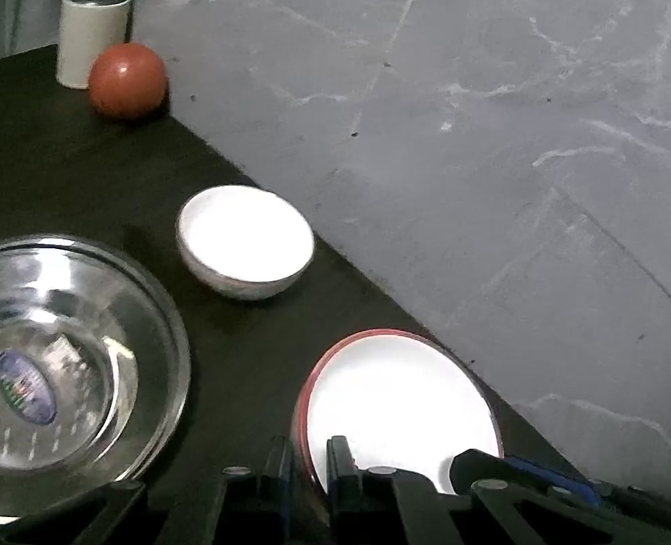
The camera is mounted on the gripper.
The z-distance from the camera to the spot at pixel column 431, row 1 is 26.8 cm.
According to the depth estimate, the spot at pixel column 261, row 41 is 35.4 cm from the camera.
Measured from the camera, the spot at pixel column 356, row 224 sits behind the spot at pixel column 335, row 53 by 5.5 cm.
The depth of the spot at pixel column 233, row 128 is 40.9 cm.
